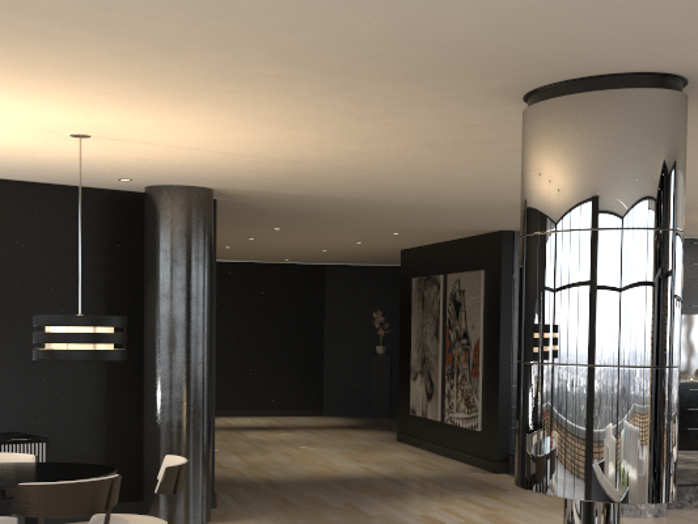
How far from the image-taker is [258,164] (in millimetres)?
8067

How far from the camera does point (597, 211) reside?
5.00 m

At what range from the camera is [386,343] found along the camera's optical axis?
68.1 ft

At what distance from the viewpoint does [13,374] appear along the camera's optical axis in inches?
360

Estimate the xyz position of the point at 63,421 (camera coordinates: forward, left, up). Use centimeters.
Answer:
(937, 231, -129)

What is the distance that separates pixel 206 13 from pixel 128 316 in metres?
5.85

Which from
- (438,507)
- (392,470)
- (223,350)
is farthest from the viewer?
(223,350)

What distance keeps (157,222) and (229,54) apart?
15.4ft

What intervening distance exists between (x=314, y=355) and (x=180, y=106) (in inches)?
588

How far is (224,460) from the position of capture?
543 inches

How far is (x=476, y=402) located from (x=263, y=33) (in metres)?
9.46

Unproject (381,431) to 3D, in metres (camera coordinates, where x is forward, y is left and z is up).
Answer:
(17.83, -0.51, -2.64)

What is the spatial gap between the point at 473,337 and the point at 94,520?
7.31 metres

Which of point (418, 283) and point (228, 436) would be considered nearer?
point (418, 283)

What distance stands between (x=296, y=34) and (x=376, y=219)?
24.7 feet

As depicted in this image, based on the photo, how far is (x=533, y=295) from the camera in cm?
528

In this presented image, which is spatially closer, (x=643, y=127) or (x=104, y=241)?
(x=643, y=127)

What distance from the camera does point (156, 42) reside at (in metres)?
4.67

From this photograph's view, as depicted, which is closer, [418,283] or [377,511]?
[377,511]

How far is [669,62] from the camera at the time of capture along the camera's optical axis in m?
4.78

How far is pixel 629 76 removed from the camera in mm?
4998

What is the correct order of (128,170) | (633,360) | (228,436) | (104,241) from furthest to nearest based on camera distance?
(228,436) > (104,241) > (128,170) > (633,360)

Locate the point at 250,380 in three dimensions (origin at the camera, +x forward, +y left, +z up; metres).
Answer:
(20.41, 1.73, -2.10)
